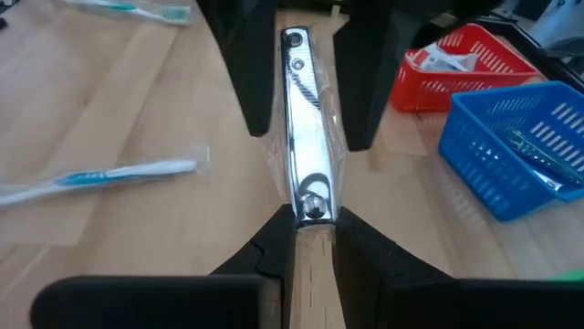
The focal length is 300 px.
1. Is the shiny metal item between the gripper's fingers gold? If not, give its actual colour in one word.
Silver
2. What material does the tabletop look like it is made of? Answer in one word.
Wood
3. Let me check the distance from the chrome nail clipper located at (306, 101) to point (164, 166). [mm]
148 millimeters.
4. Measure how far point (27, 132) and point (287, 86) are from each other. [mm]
238 millimeters.
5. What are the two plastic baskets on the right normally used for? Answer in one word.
Storage
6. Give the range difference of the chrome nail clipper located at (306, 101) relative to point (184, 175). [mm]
-113 millimeters.
